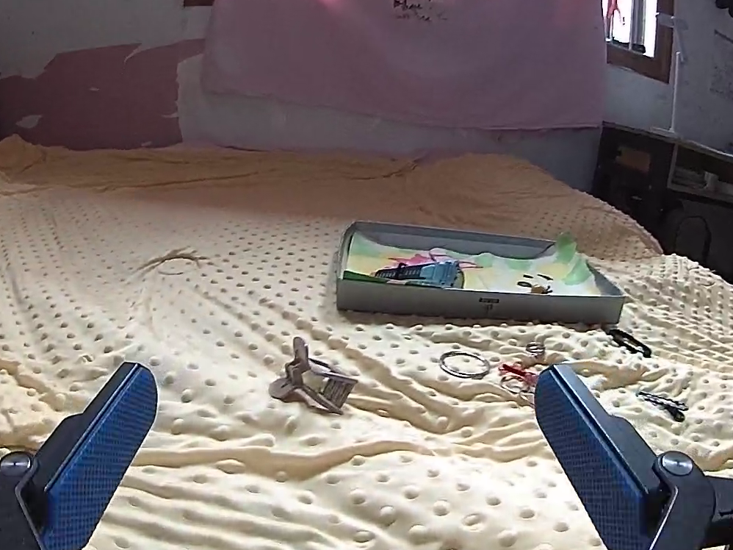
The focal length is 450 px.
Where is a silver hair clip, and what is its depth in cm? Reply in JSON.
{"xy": [313, 381], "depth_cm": 32.1}
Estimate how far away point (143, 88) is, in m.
1.318
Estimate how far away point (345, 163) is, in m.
1.325
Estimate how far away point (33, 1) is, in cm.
116.7
